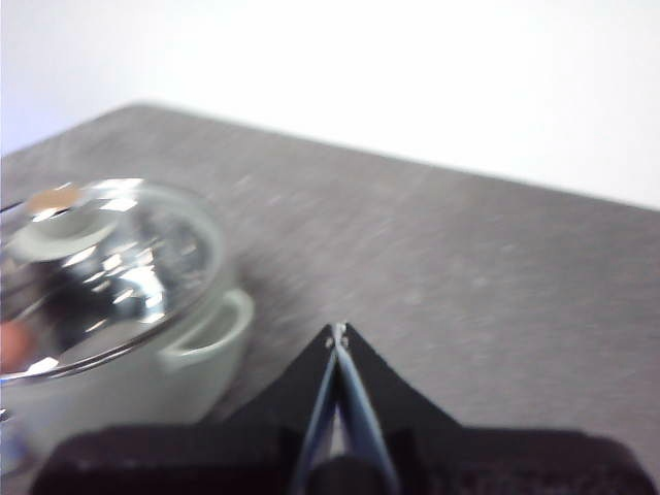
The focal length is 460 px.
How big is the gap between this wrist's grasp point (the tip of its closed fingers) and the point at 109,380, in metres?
0.24

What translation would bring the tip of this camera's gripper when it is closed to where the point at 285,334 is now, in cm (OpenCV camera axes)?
(-5.6, 6.8, 36.0)

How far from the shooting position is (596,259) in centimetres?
59.7

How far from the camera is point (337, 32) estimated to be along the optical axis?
771 mm

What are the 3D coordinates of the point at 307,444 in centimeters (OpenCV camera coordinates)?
(-0.5, 3.5, 8.1)

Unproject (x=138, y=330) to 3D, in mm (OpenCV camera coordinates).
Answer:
(-205, 87, 479)

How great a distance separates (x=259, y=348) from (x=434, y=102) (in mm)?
502

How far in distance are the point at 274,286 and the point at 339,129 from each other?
41.7cm

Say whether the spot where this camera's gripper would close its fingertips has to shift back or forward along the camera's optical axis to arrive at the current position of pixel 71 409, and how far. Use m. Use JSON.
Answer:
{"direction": "forward", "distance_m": 0.170}

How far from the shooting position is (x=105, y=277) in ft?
1.52

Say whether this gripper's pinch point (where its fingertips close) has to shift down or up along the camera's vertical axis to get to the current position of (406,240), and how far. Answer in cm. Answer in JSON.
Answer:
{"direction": "up", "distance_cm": 3.3}

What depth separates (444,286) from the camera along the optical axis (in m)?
0.56

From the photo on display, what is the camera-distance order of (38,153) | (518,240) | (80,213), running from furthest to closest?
(38,153)
(518,240)
(80,213)

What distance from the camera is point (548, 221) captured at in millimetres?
666

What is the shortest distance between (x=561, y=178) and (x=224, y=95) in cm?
64.9

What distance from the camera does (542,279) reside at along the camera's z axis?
1.848 feet

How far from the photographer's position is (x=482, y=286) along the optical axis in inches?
21.84

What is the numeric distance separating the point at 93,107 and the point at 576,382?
3.815 ft

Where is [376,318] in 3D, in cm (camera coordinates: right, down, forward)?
(4.3, 8.0, 51.2)

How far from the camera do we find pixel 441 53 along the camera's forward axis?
2.350ft

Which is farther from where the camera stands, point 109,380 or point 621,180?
point 621,180

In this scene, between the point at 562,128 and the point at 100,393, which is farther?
the point at 562,128

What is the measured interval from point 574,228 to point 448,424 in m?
0.65

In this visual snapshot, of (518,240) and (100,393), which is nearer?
(100,393)

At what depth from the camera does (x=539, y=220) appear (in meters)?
0.67

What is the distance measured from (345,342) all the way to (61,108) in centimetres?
132.8

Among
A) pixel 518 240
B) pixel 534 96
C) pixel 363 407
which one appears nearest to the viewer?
pixel 363 407
